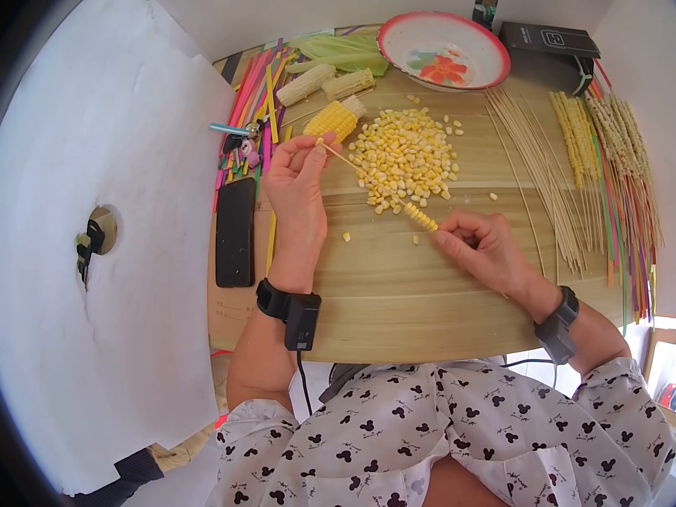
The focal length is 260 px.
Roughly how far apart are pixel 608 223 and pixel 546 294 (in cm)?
20.2

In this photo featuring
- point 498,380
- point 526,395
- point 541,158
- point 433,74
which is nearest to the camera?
point 526,395

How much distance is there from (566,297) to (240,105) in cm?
57.6

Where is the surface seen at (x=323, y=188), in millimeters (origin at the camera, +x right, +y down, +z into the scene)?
(-21, -91, 355)

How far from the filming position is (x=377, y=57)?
342mm

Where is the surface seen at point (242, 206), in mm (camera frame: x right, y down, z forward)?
(-145, -69, 365)

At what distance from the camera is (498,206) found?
296 mm

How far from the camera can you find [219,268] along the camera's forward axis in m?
0.369

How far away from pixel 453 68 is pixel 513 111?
0.412 ft

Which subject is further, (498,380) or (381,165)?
(381,165)

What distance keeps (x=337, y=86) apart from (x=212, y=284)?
1.189ft

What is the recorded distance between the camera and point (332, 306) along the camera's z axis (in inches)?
13.15

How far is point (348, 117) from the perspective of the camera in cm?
31.4

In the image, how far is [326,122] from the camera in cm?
31.1

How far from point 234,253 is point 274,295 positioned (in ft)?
0.402

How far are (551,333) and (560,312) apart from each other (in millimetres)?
41

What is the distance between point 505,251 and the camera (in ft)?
0.740

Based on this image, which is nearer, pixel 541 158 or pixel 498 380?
pixel 498 380

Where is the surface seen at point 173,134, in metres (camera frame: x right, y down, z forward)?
(-0.242, -0.165, 0.286)

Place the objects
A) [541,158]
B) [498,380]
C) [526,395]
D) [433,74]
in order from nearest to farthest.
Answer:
[526,395]
[498,380]
[541,158]
[433,74]

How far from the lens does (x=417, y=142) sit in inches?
12.16

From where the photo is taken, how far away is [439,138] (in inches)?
12.11

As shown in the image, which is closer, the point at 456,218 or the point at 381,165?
the point at 456,218
